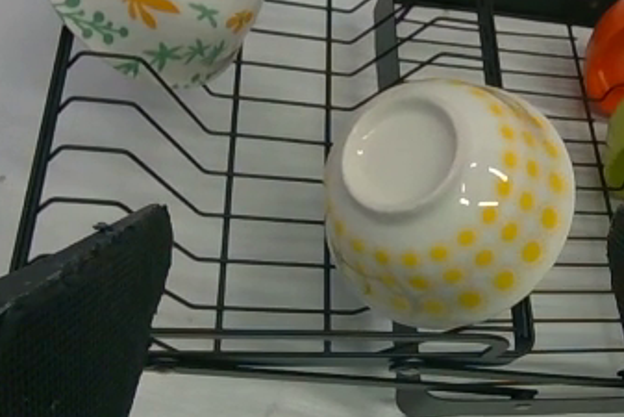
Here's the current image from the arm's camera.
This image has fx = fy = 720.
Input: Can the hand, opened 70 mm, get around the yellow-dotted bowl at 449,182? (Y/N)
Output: N
